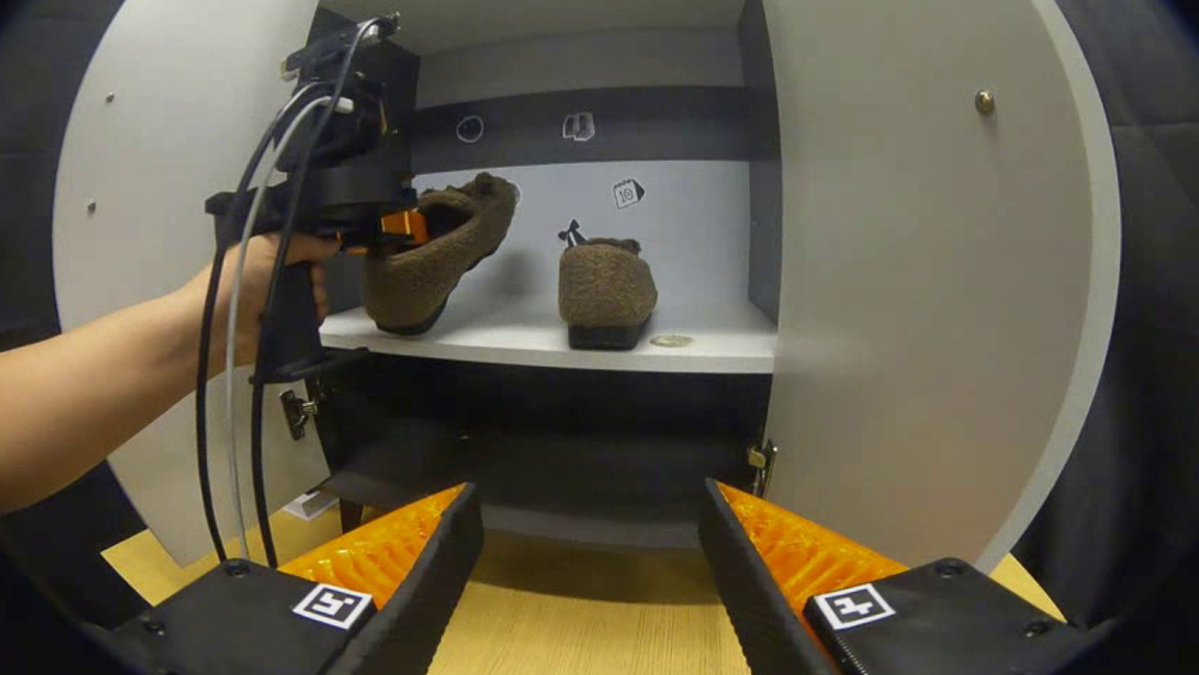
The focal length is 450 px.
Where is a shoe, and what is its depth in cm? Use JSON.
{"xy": [607, 278], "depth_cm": 34.8}
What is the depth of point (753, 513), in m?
0.11
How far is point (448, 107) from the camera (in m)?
0.59
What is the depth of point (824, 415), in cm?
22.1
